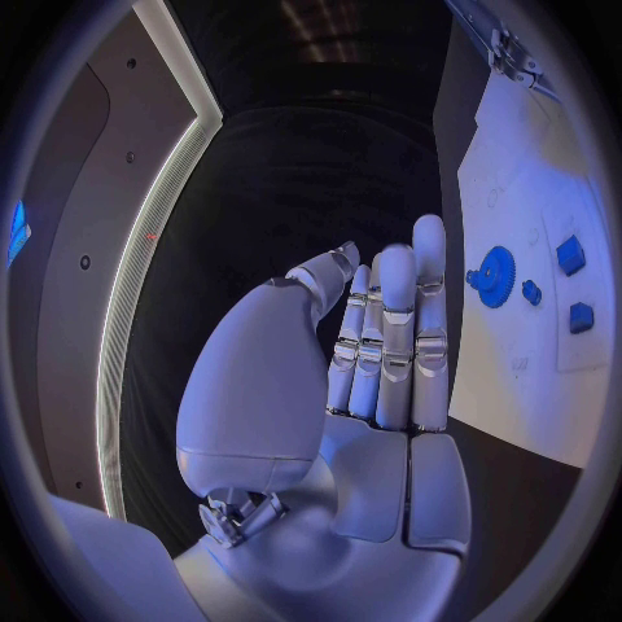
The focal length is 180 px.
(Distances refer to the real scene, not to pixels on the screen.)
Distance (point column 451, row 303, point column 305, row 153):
88 cm
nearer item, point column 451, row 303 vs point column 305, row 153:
point column 451, row 303
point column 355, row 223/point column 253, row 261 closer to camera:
point column 355, row 223
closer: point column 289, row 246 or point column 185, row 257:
point column 289, row 246
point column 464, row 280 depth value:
23 cm
